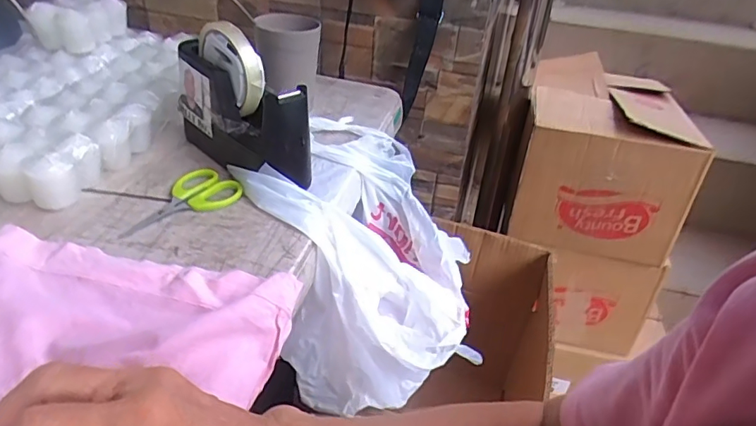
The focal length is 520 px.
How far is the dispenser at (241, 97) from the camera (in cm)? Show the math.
Edge pixels: (225, 21), (225, 166)
True span ≈ 14.2 cm
Span in the image = 166 − 21 = 145 px
Depth = focal length × true span / span in the image = 520 × 14.2 / 145 = 50.9 cm
